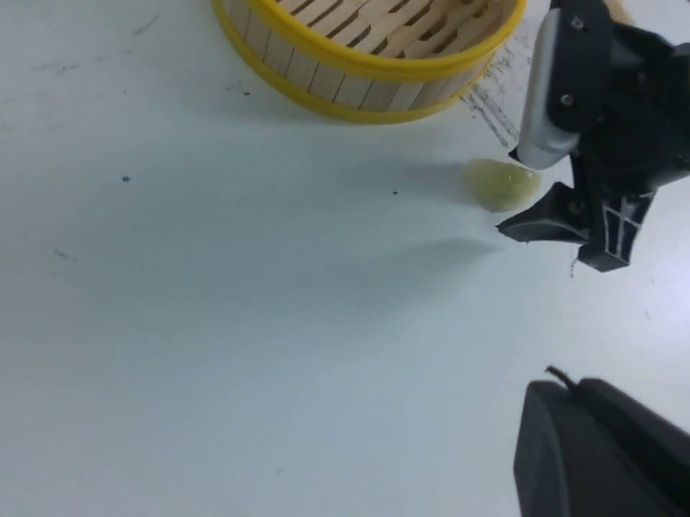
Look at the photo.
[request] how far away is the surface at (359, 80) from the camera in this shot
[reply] The camera is 16.5 inches from the surface at (359, 80).
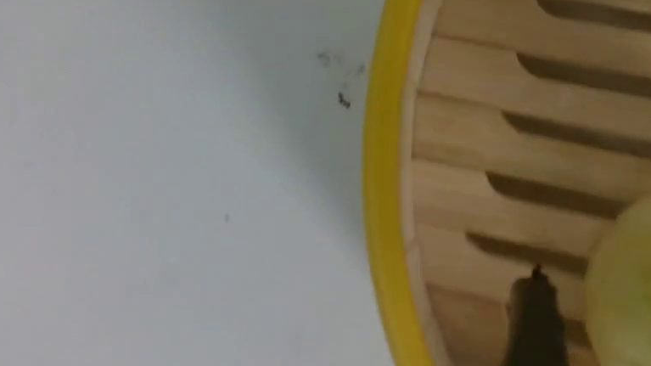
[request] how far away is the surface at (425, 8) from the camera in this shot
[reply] The camera is 5.6 inches from the surface at (425, 8).
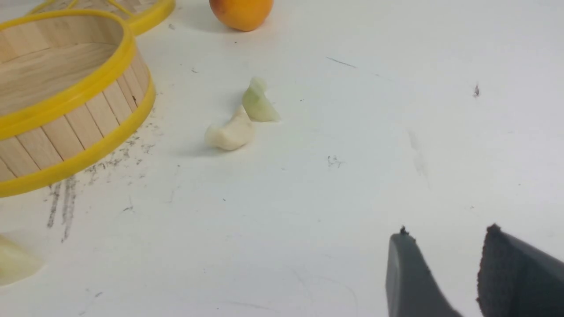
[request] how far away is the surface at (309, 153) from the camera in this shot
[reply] The camera is 13.0 inches from the surface at (309, 153).
